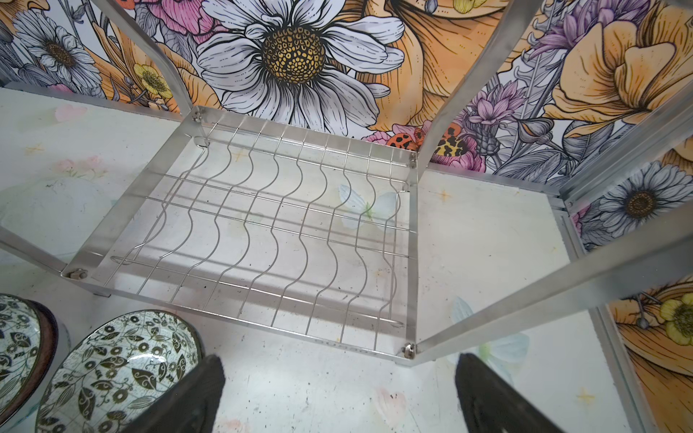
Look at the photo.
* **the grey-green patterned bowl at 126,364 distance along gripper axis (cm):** 10
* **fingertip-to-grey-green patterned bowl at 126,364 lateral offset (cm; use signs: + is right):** -21
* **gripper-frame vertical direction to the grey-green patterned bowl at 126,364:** down
